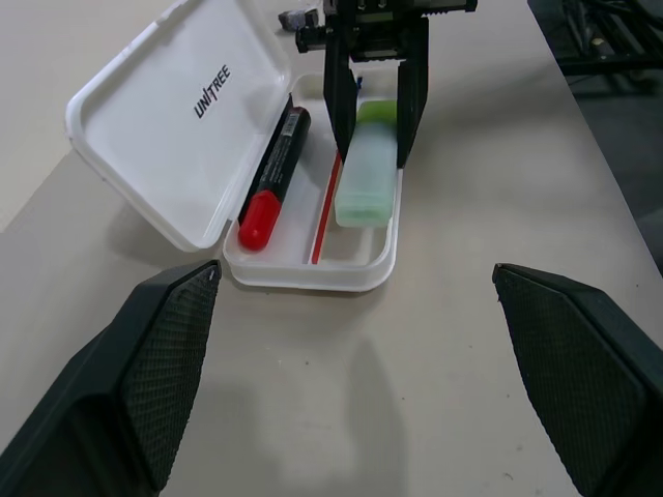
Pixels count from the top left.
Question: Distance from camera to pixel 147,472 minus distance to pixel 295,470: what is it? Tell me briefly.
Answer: -88mm.

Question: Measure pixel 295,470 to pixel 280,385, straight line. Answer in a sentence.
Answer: I'd say 35mm.

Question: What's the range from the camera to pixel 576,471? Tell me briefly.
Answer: About 70mm from the camera.

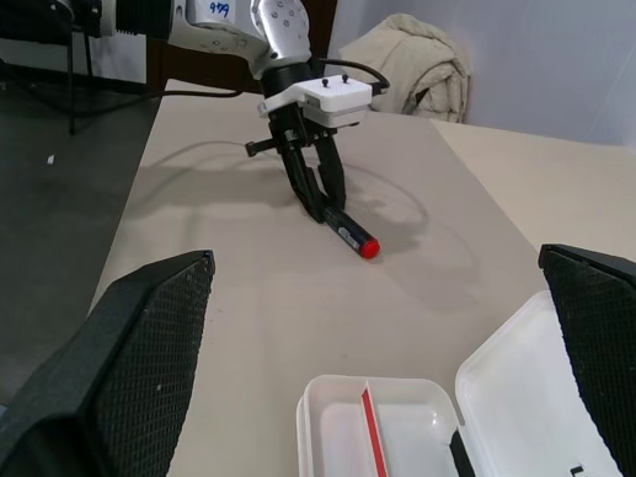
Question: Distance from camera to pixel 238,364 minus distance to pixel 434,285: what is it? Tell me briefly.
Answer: -96mm.

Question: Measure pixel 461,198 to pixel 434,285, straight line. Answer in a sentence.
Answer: I'd say 182mm.

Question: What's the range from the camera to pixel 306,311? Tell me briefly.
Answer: About 346mm from the camera.

